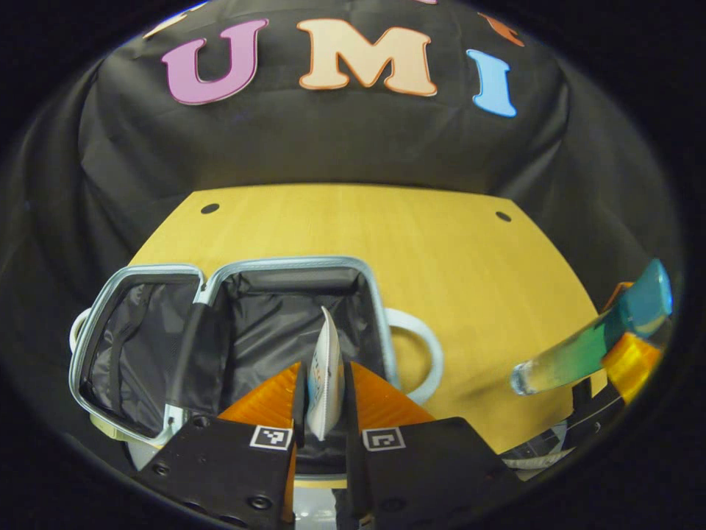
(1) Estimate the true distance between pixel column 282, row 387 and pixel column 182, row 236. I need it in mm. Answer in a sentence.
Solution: Going straight from pixel column 282, row 387 to pixel column 182, row 236 covers 523 mm.
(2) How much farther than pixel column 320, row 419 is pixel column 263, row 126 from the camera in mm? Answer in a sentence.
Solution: From the camera, pixel column 263, row 126 is more distant than pixel column 320, row 419 by 382 mm.
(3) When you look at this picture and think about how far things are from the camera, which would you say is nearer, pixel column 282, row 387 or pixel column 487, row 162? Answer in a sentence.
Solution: Of pixel column 487, row 162 and pixel column 282, row 387, the one nearer the lens is pixel column 282, row 387.
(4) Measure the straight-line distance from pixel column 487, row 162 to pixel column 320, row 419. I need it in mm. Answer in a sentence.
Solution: The 3D distance between pixel column 487, row 162 and pixel column 320, row 419 comes to 806 mm.
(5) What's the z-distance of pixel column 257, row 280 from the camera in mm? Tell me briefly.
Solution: Pixel column 257, row 280 is at a depth of 308 mm.
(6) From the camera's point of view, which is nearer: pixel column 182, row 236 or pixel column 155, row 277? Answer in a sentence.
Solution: Between pixel column 182, row 236 and pixel column 155, row 277, the one closer to the camera is pixel column 155, row 277.
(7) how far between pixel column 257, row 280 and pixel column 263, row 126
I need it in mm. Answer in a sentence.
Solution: Measured point to point, pixel column 257, row 280 and pixel column 263, row 126 are 459 mm apart.
